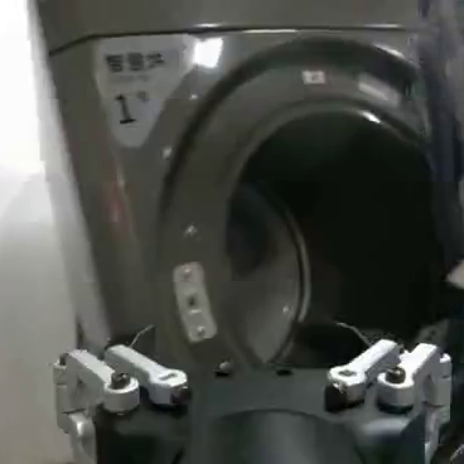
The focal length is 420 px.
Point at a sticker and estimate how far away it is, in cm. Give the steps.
Pixel: (143, 67)
Edge pixels: (145, 35), (149, 132)
Apparent size = √((149 - 145)² + (132 - 35)²) = 97 px
True size ≈ 10.8 cm
Depth = focal length × true size / apparent size = 420 × 10.8 / 97 = 46.8 cm
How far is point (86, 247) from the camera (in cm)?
44.7
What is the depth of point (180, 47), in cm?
46.3
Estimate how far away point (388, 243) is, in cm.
57.9
